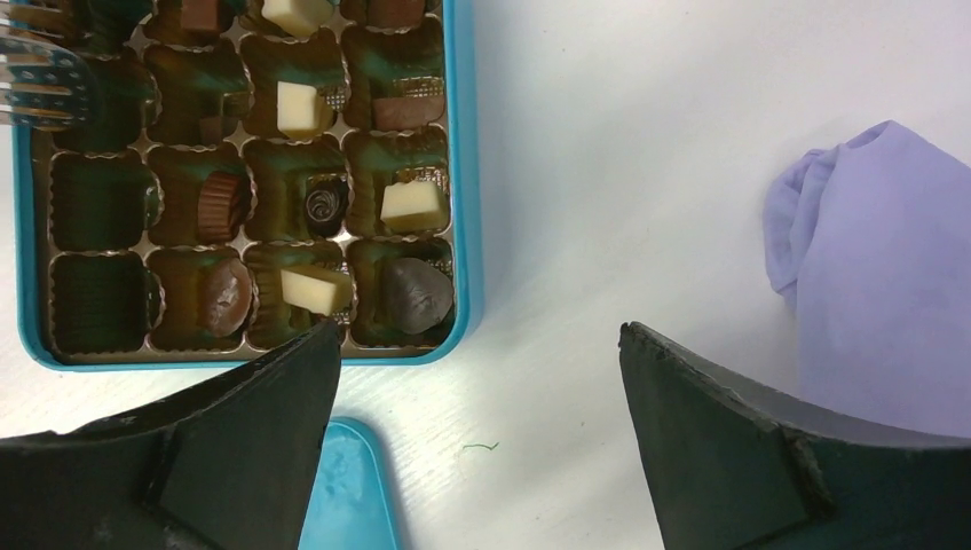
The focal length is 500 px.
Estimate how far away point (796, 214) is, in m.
0.199
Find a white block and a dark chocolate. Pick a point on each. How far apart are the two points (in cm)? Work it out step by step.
White block: at (318, 291), depth ≈ 21.8 cm
Dark chocolate: at (416, 285), depth ≈ 21.7 cm
Offset across the image ≈ 4.3 cm
Depth offset = 21.8 − 21.7 = 0.1 cm
Straight-line distance = √(offset across the image² + depth offset²) = √(4.3² + 0.1²) = 4.3 cm
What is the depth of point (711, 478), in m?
0.090
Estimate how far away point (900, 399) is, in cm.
14.4
